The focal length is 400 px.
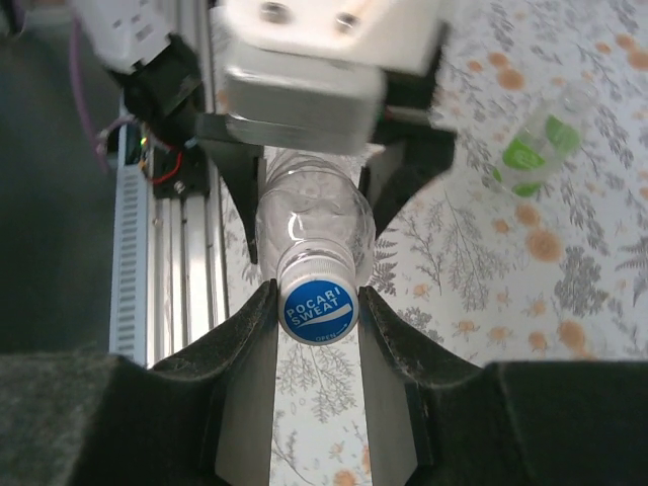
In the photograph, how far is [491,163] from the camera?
522 mm

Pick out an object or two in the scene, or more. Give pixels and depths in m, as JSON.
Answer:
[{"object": "blue cap", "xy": [318, 304], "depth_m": 0.120}]

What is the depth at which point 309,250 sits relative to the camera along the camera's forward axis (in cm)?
15.2

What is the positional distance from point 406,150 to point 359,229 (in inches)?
1.64

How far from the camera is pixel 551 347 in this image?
16.91 inches

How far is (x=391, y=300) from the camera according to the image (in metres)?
0.453

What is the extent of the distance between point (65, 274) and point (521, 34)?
72.8 centimetres

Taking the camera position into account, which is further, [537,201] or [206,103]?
[206,103]

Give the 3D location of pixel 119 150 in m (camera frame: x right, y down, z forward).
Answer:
(-0.280, -0.124, 0.538)

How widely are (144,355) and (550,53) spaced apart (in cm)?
69.7

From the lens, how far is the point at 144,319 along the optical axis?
447 mm

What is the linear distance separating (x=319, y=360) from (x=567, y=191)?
1.683 feet

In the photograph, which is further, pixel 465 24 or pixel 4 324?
pixel 465 24

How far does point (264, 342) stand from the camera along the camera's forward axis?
0.090 m

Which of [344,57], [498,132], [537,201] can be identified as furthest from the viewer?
[498,132]

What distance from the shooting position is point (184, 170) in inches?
20.05

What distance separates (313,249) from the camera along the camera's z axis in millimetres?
153

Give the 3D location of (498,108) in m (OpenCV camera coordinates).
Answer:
(0.243, -0.187, 0.558)
